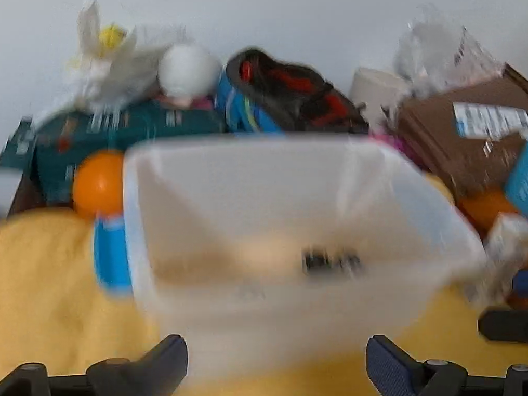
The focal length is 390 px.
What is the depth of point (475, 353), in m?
0.377
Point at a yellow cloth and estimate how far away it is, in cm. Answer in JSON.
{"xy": [38, 304], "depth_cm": 30.9}
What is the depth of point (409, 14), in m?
0.605
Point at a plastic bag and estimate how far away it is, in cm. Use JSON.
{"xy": [439, 55], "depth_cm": 60.3}
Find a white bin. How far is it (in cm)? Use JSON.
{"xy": [223, 217], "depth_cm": 38.5}
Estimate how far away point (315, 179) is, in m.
0.396
